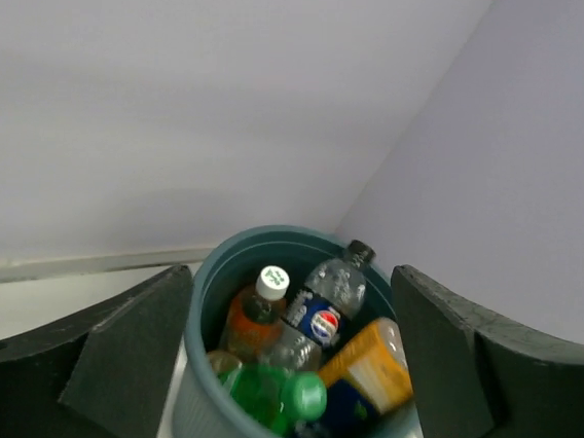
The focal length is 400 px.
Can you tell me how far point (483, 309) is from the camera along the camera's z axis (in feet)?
0.315

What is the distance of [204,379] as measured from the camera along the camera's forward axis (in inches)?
10.61

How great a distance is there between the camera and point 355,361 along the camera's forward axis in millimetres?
331

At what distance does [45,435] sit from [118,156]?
467 mm

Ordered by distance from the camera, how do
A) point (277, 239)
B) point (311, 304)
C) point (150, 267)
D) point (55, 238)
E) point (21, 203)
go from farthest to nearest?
point (150, 267) > point (55, 238) > point (21, 203) > point (277, 239) > point (311, 304)

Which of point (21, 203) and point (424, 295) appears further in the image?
point (21, 203)

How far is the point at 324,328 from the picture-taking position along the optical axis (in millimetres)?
360

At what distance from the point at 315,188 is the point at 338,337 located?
360 millimetres

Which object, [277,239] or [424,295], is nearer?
[424,295]

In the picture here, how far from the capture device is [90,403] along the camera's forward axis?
0.265 ft

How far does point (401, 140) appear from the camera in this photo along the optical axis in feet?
2.207

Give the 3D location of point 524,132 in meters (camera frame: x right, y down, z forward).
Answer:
(0.296, -0.110, 0.500)

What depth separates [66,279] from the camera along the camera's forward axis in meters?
0.539

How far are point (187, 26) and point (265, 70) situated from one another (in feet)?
0.344

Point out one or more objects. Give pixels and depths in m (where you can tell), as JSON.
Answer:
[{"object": "clear bottle", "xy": [323, 305]}, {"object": "green bottle", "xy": [277, 393]}, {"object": "white-capped bottle", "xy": [253, 321], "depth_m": 0.387}]

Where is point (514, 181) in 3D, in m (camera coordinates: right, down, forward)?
(0.290, -0.049, 0.512)

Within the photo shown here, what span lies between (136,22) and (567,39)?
0.474 m

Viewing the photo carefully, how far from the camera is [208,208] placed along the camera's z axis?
2.031ft
